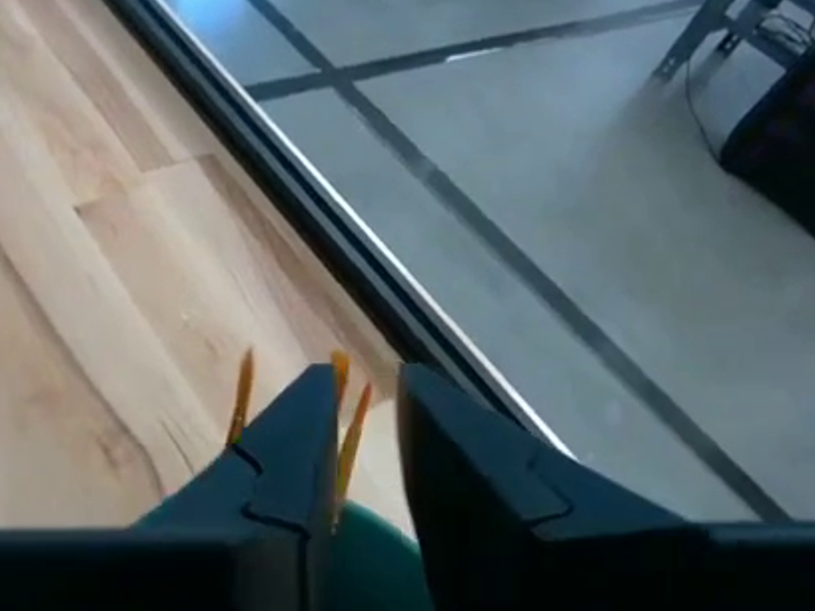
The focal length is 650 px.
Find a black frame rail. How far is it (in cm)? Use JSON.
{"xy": [416, 330], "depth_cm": 31.1}
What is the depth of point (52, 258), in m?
0.30
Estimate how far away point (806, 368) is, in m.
1.73
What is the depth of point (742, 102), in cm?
262.3
